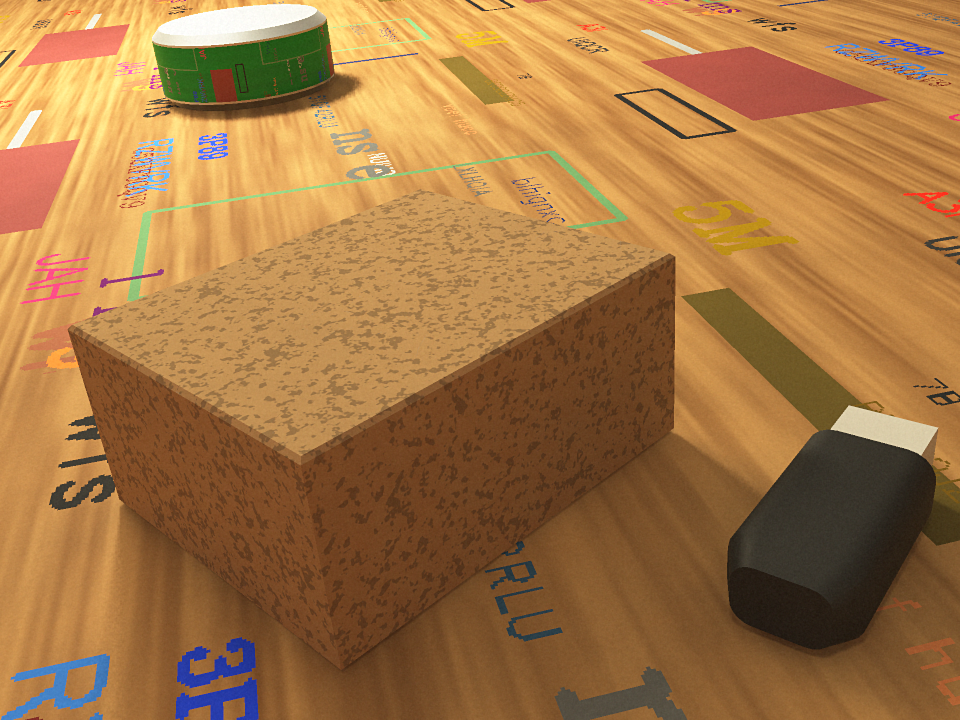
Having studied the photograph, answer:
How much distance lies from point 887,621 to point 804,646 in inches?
0.64

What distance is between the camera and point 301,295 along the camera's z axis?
0.187m

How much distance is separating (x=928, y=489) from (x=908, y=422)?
1.7 centimetres

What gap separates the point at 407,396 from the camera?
0.495ft

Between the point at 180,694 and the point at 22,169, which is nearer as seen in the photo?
the point at 180,694

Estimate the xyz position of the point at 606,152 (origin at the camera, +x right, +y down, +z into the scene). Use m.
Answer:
(0.047, -0.077, 0.378)

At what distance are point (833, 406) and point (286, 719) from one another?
127 mm

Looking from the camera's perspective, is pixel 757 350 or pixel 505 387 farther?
pixel 757 350

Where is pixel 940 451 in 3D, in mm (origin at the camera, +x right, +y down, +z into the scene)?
(88, 17, 195)

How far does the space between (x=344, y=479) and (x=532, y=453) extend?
0.042 metres

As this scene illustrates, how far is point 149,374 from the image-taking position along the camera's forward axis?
0.542ft

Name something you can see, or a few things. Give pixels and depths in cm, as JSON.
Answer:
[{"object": "can", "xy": [244, 57], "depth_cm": 46.8}]

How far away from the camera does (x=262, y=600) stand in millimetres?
168

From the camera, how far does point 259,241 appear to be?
325 mm

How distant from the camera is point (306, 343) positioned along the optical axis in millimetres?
169

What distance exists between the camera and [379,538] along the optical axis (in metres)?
0.154

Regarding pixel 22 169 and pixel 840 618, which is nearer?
pixel 840 618

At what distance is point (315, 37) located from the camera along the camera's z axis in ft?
1.602
